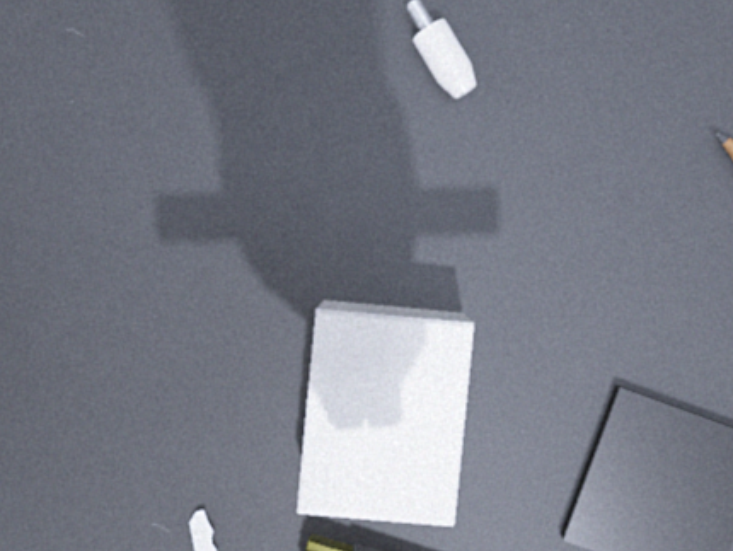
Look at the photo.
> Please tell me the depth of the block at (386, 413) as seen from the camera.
0.203 metres
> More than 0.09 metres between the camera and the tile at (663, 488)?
Yes
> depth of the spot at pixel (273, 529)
0.236 metres
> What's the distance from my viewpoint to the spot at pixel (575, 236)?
0.227 metres
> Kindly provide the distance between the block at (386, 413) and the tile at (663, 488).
0.101 metres
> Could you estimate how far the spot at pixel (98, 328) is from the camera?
0.233 metres
